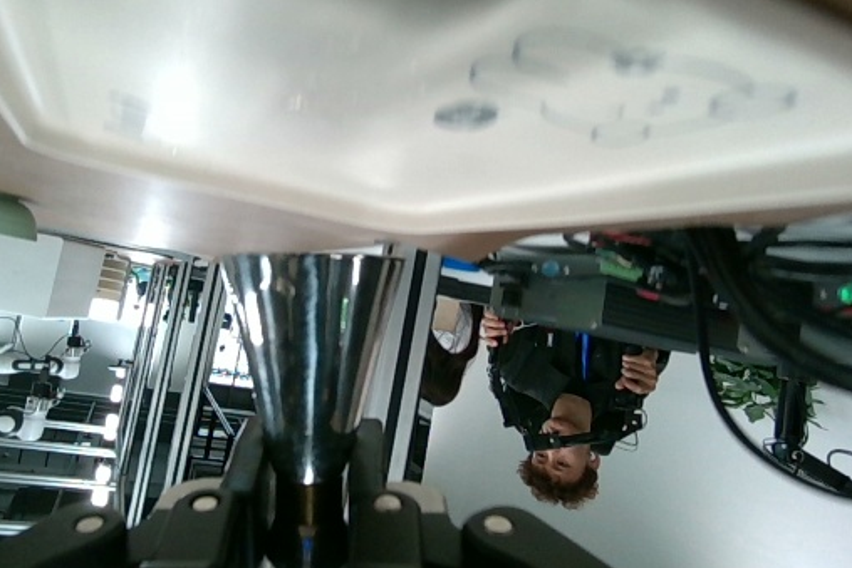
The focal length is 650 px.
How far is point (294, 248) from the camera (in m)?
0.760
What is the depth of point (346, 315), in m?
0.132
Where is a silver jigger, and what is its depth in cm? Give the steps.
Pixel: (311, 312)
Opposite edges: (311, 255), (311, 483)
Apparent size = 483 − 255 = 228 px
Real size ≈ 4.7 cm
Distance from the camera = focal length × real size ÷ apparent size = 650 × 4.7 ÷ 228 = 13.4 cm
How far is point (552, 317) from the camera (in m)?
0.516
